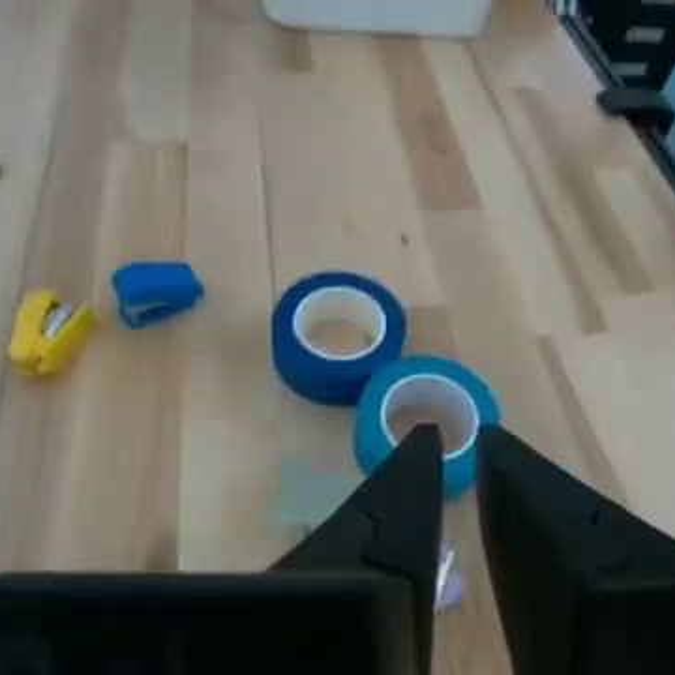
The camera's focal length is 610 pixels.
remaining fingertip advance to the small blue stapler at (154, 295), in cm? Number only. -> 17.8
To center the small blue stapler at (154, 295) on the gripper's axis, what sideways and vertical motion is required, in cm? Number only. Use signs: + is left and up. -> +12.8, -2.1
